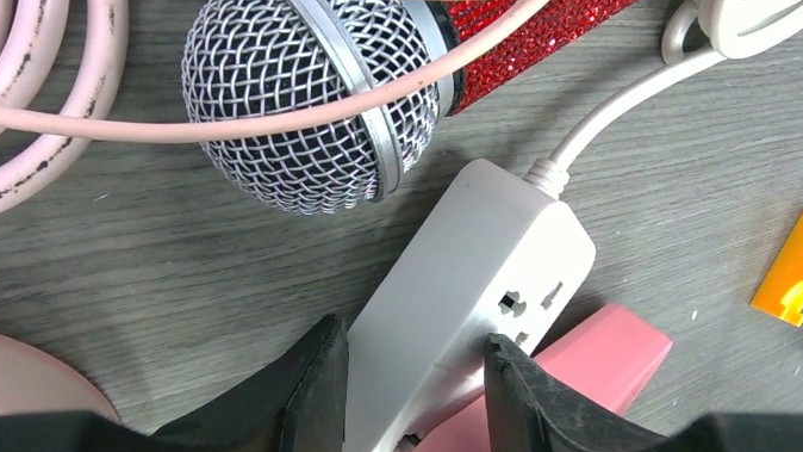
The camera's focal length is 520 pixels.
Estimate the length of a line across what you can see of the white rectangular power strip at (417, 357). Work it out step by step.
Real size ≈ 4.1 cm
Opposite edges: (358, 316), (470, 395)
Apparent size = √((470 - 358)² + (395 - 316)²) = 137 px
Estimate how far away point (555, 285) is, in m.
0.157
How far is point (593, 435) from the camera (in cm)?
7.1
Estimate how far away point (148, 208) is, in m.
0.124
